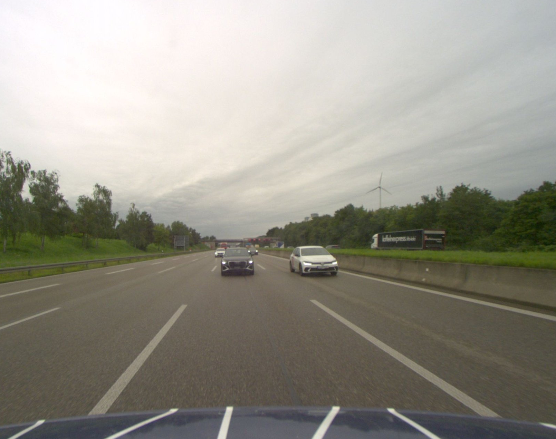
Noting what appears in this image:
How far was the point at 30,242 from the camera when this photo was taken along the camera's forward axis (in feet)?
124

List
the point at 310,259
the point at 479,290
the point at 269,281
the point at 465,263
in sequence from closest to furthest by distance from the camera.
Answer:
the point at 479,290 < the point at 465,263 < the point at 269,281 < the point at 310,259

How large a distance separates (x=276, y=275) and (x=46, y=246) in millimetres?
39444

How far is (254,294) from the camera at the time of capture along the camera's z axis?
10.6 m

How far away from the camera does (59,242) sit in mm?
45025

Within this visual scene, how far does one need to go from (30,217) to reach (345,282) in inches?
1415

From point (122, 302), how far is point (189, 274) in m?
9.09

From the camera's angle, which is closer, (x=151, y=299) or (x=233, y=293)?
(x=151, y=299)

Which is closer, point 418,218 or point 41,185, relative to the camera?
point 41,185

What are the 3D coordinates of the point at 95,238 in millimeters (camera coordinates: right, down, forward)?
(-33254, 3364, 52309)

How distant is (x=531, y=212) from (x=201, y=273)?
46.7 meters

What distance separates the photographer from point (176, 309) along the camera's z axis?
8173mm

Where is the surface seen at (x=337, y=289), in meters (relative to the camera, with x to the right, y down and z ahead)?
(2.01, 2.54, 11.60)

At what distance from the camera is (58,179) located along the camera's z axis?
130ft

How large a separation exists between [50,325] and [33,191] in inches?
1548

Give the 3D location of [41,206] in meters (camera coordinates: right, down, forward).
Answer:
(-29.69, -1.74, 35.45)

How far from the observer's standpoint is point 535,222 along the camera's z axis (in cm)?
4490

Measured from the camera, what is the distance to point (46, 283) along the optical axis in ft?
49.3

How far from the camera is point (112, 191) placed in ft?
193

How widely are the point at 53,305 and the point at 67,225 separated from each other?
3534cm

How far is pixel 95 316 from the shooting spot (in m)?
7.12

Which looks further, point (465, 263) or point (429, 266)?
point (429, 266)

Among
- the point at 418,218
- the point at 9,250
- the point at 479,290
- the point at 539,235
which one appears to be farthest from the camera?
the point at 418,218
